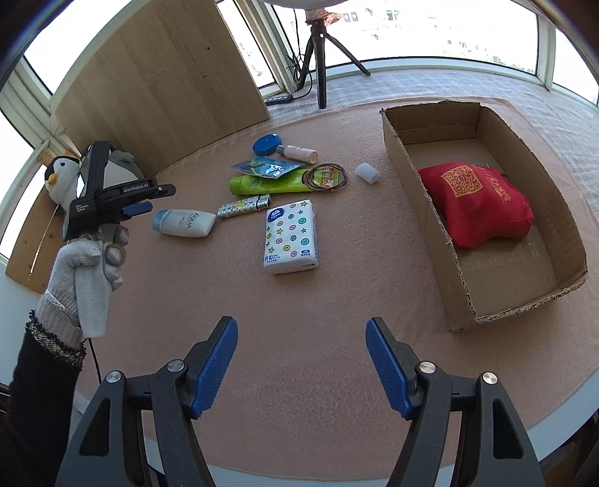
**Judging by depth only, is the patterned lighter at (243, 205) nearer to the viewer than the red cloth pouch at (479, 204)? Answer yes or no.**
no

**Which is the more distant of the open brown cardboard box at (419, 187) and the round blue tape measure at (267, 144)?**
the round blue tape measure

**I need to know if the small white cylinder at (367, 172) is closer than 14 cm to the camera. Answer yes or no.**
no

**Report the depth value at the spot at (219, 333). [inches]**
3.7 in

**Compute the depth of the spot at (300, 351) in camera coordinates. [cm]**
21.2 cm

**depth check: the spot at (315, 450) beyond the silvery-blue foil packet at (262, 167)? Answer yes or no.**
no

